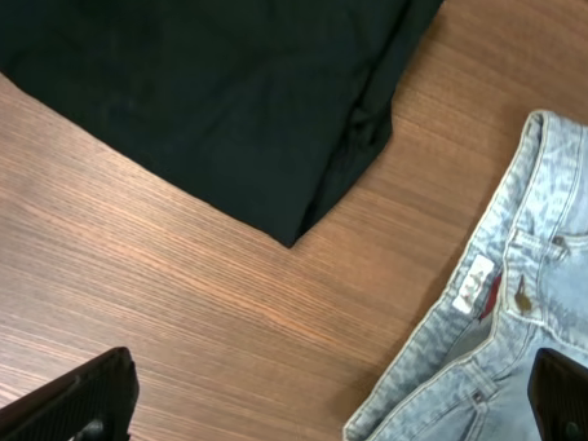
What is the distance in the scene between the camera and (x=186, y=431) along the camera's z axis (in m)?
0.349

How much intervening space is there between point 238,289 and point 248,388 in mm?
83

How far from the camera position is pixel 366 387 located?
35.5 centimetres

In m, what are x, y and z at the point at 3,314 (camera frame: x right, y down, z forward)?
(-0.219, 0.072, 0.339)

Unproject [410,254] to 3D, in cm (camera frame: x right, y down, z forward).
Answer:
(10.0, 2.9, 35.2)

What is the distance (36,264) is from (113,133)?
0.119 m

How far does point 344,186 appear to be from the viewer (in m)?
0.326

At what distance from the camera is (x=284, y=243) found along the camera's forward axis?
0.326 metres

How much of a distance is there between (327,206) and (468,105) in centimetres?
15.5

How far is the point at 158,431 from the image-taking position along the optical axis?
0.348 m

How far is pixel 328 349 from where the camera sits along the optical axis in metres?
0.352

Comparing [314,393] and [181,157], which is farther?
[314,393]

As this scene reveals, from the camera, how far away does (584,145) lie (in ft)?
1.068

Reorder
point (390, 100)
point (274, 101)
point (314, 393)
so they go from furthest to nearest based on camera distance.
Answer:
1. point (314, 393)
2. point (390, 100)
3. point (274, 101)

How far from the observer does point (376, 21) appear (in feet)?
0.974

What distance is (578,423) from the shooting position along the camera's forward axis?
0.240 feet

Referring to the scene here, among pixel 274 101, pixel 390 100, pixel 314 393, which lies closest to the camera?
pixel 274 101

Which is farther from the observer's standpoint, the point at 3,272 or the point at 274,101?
the point at 3,272

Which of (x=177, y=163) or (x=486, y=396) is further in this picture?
(x=486, y=396)

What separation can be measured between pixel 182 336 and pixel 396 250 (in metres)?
0.188

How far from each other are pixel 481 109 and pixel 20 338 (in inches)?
16.39

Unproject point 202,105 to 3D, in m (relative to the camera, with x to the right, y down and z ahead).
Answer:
(-0.064, -0.082, 0.307)

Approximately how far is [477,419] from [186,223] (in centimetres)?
30.0
